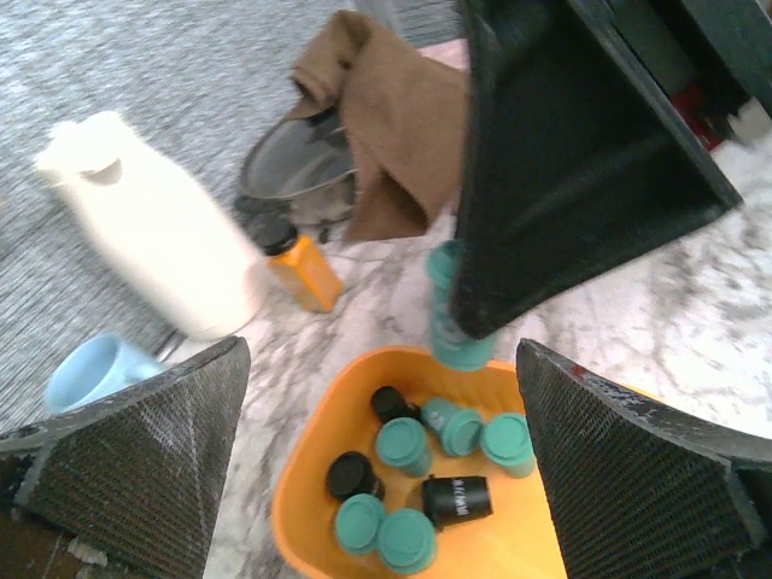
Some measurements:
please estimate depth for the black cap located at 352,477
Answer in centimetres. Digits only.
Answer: 32.7
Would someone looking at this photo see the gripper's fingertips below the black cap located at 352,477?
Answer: no
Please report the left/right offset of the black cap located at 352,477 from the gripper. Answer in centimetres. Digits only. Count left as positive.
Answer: 1.6
